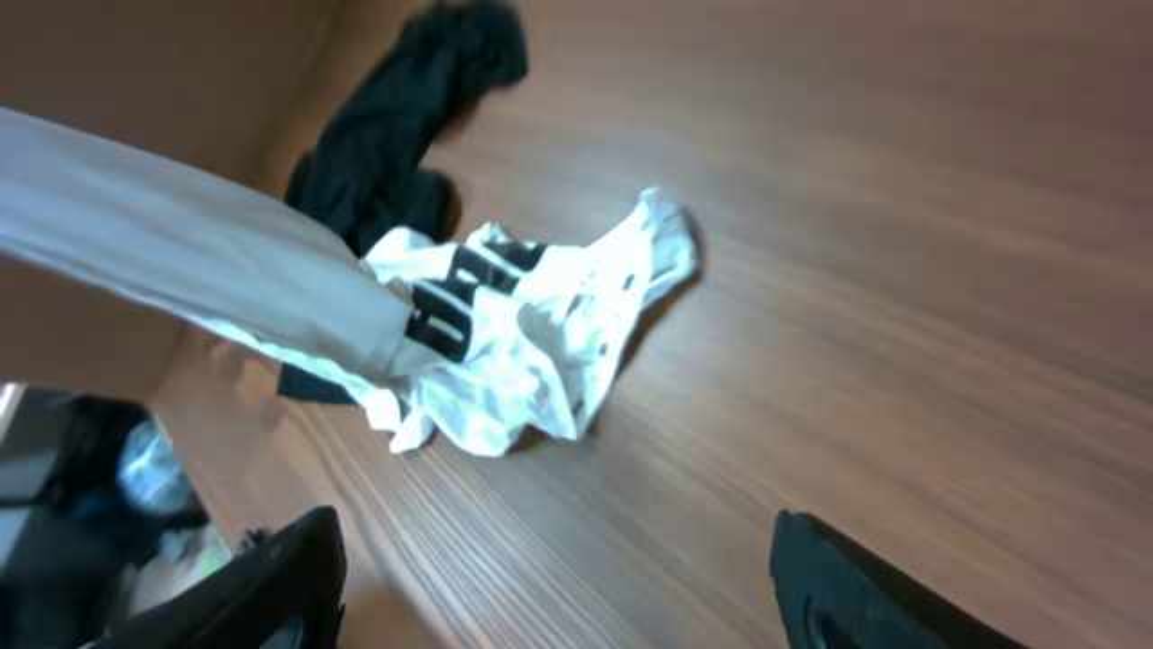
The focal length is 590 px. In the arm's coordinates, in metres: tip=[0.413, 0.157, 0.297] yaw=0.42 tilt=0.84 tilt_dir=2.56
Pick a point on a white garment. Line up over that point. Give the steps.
White garment: pixel (474, 327)
Spot straight below the gripper: (838, 493)
Offset right in the picture: about -0.276 m
Offset up in the picture: about 0.134 m
Picture right, in the arm's axes = (cos(yaw), sin(yaw)) = (cos(0.42), sin(0.42)) = (0.913, 0.408)
Picture up, in the arm's axes = (-sin(yaw), cos(yaw)) = (-0.408, 0.913)
Move = offset right * picture right + offset up * picture up = -0.276 * (0.913, 0.408) + 0.134 * (-0.408, 0.913) = (-0.307, 0.010) m
Goal = tip + move = (0.413, 0.157) + (-0.307, 0.010) = (0.106, 0.167) m
Distance to move = sqrt((-0.307)^2 + 0.010^2) = 0.307 m
Lined up to begin with (within 0.02 m)? 0.307 >= 0.02, so no
